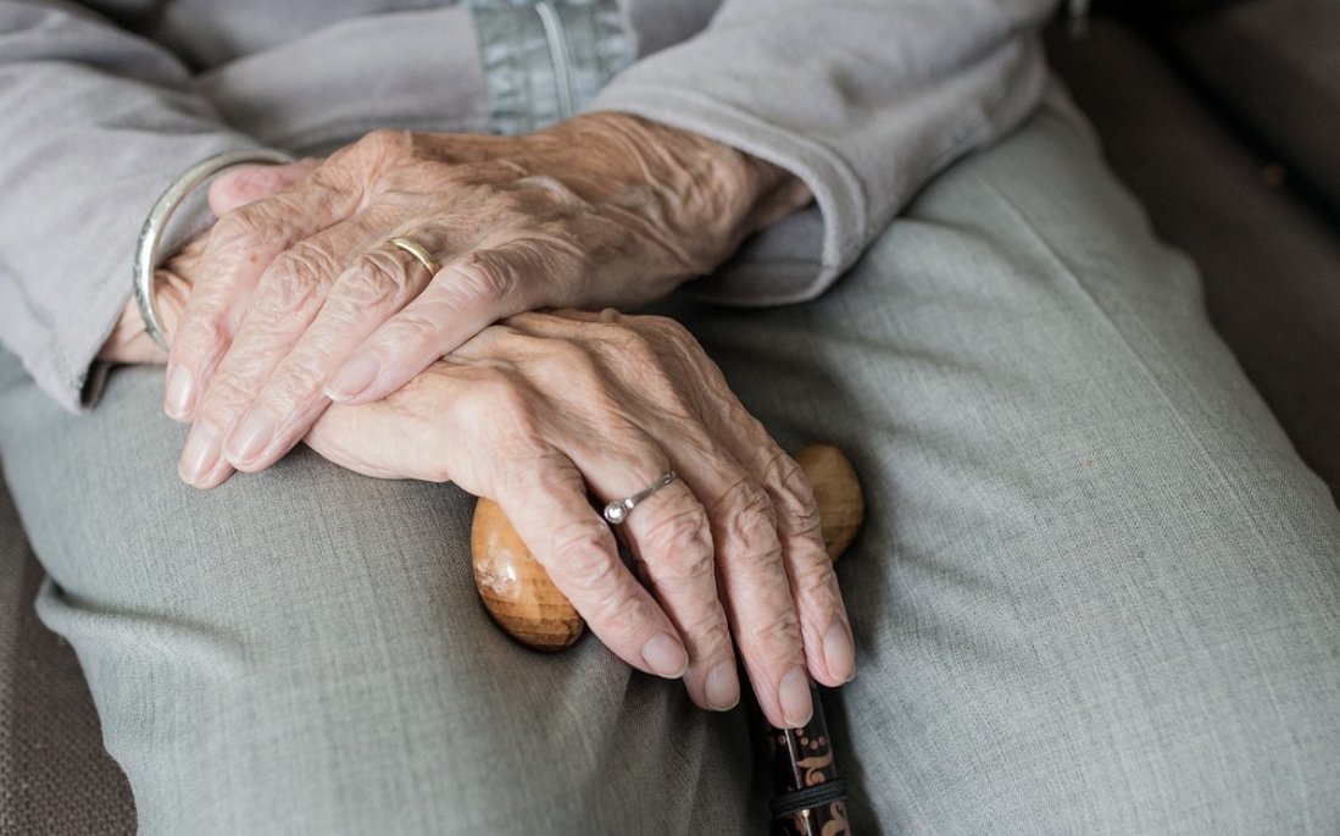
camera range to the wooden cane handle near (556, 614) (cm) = 39.4
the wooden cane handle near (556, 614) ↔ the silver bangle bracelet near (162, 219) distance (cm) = 18.3
